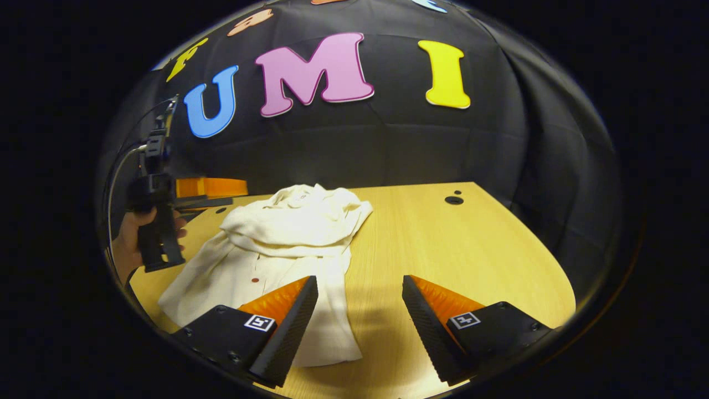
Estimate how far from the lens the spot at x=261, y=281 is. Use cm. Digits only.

24.0

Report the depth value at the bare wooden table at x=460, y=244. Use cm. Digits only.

28.1

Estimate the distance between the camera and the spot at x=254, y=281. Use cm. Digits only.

23.9

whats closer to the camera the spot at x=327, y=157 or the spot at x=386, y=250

spot at x=386, y=250

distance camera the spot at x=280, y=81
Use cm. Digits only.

37.1

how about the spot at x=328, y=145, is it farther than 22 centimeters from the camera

Yes.

